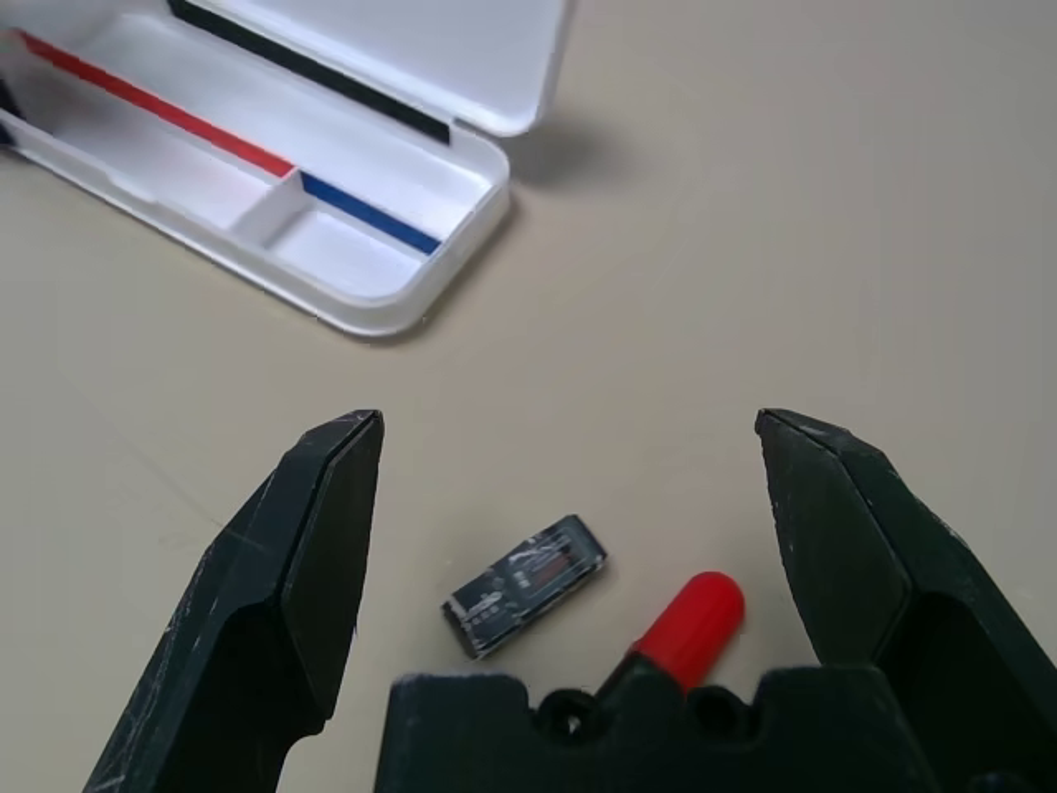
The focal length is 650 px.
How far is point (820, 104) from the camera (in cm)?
29.4
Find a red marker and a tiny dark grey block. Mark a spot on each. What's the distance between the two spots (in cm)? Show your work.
Red marker: pixel (686, 623), depth ~ 16.6 cm
Tiny dark grey block: pixel (526, 582), depth ~ 16.3 cm
Difference in the image plane ~ 4.3 cm
Depth difference = 16.6 - 16.3 = 0.3 cm
Total distance = sqrt(difference in the image plane**2 + depth difference**2) = sqrt(4.3**2 + 0.3**2) = 4.3 cm
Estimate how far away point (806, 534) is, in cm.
10.2
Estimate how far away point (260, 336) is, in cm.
20.3
